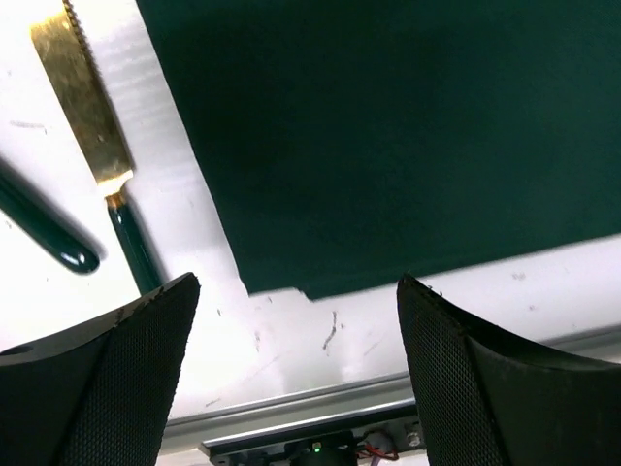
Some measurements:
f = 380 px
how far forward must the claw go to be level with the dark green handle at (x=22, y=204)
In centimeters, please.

3.0cm.

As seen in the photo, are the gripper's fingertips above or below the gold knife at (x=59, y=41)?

Below.

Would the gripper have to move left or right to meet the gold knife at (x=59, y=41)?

Left.

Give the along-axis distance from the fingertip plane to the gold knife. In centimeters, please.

5.1cm.

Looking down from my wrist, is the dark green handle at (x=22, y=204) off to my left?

Yes.

